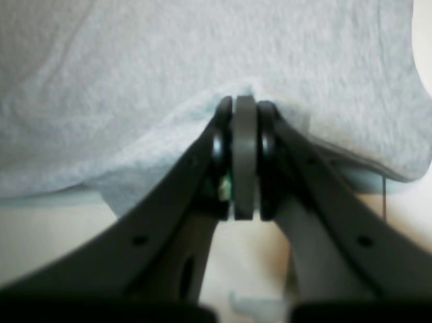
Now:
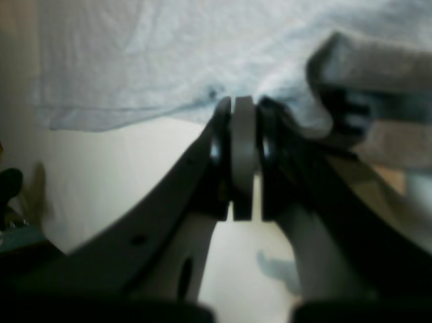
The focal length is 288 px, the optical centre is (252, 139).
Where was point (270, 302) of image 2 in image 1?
hidden
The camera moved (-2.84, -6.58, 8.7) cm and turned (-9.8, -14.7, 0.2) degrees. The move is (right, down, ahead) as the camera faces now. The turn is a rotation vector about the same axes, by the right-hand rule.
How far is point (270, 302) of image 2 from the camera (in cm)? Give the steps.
Same point in image 1: hidden, so can't triangulate
Depth by eye ≈ 20.9 cm
